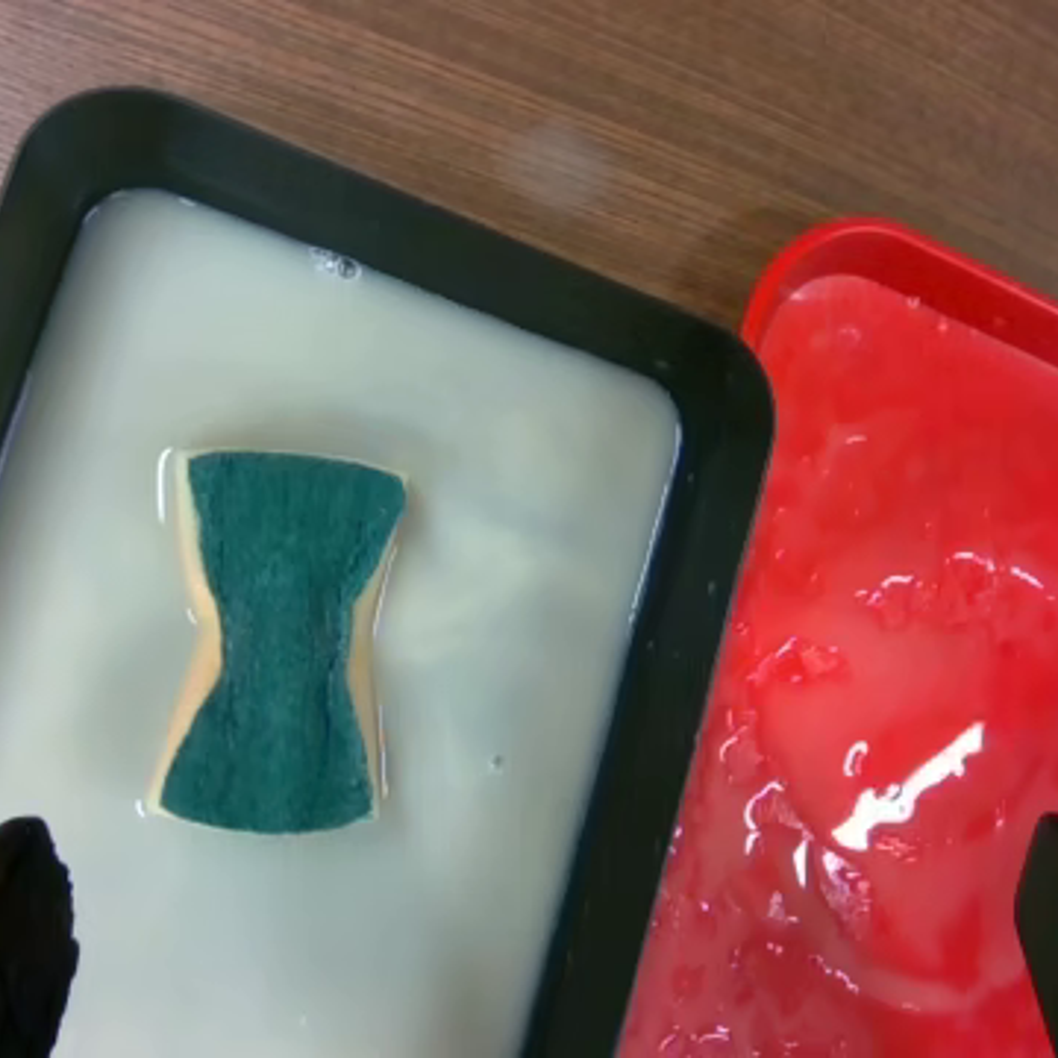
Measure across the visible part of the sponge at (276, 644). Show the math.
Real span ≈ 8.7 cm
Opposite edges: (268, 833), (285, 455)
Span in pixels = √((285 - 268)² + (833 - 455)²) = 378 px
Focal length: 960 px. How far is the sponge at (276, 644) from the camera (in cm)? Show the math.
Depth = focal length × real span / span in pixels = 960 × 8.7 / 378 = 22.1 cm
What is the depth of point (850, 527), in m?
0.305
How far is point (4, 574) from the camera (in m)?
0.226
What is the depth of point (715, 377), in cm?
26.2
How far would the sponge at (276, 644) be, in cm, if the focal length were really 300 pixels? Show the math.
Depth = focal length × real span / span in pixels = 300 × 8.7 / 378 = 6.9 cm
